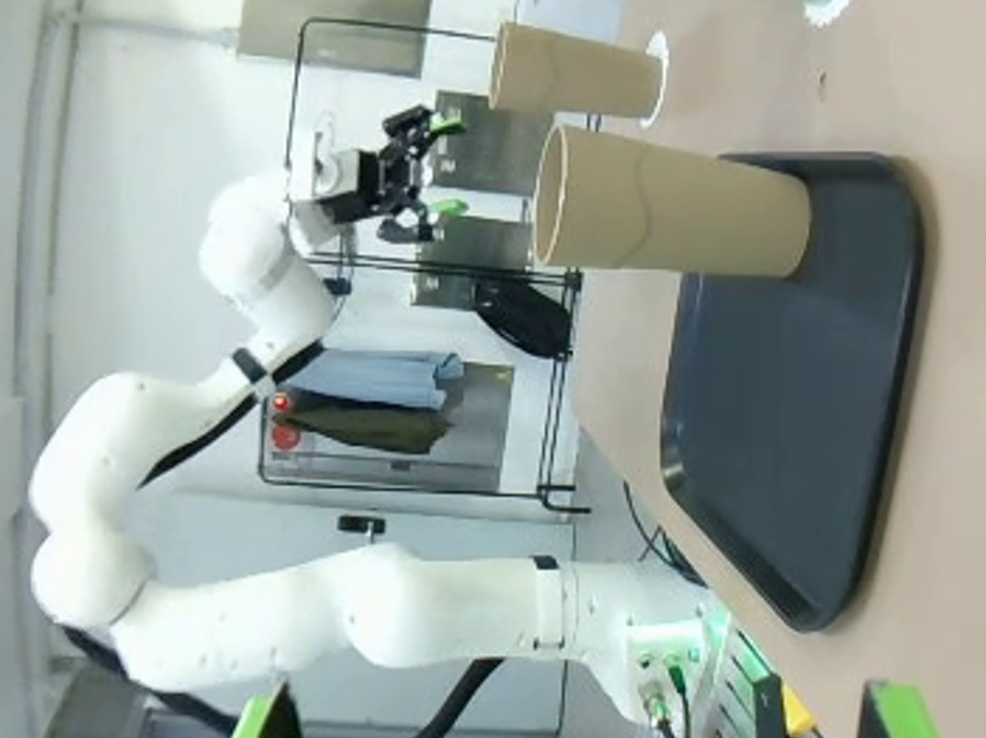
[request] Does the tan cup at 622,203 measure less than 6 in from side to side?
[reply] yep
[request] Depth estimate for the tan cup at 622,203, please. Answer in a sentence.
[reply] The range from the camera to the tan cup at 622,203 is 22.2 in.
